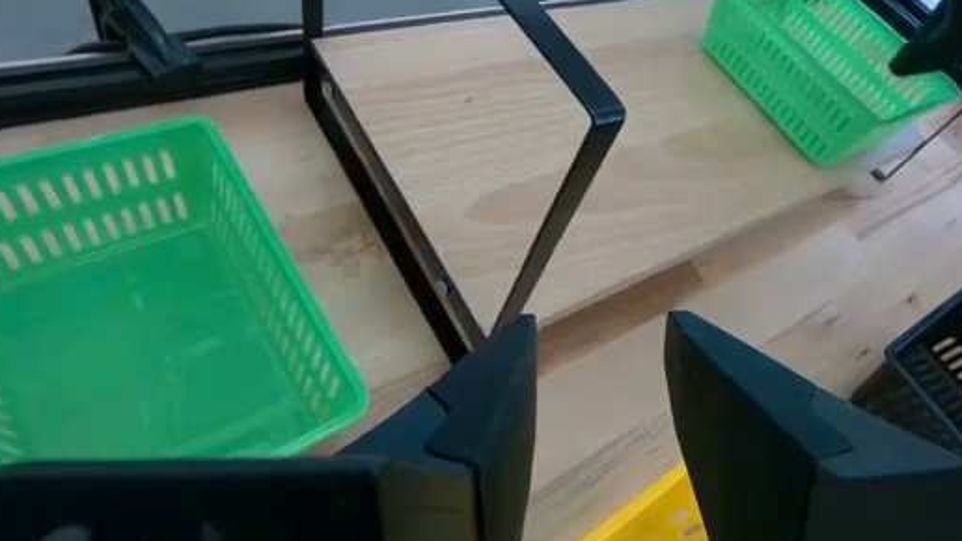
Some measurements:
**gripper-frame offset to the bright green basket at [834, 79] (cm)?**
right: 17 centimeters, up: 2 centimeters and forward: 28 centimeters

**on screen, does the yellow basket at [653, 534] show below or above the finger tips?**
below

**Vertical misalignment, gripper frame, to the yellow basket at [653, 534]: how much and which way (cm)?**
down: 17 centimeters

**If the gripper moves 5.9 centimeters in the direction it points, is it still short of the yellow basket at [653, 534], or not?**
yes

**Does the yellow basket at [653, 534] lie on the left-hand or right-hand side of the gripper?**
right

